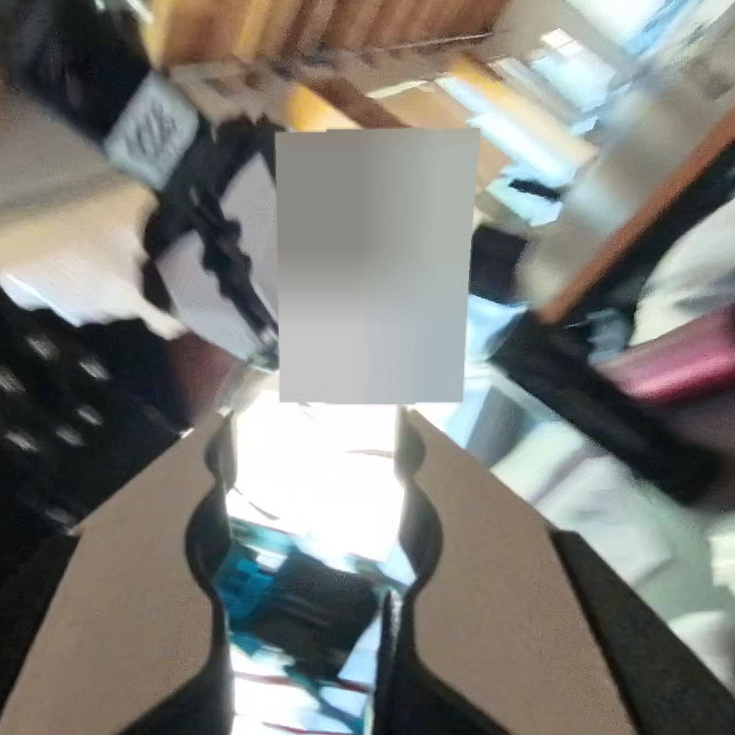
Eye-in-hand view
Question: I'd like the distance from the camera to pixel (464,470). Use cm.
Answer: 10.8 centimetres.

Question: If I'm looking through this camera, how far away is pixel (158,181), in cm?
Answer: 29.3 centimetres.

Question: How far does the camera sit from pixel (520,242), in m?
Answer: 2.440 metres.

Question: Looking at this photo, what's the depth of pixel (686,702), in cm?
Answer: 6.4 centimetres.

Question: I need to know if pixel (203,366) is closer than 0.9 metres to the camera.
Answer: Yep.

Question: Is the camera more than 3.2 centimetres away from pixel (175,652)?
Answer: Yep.

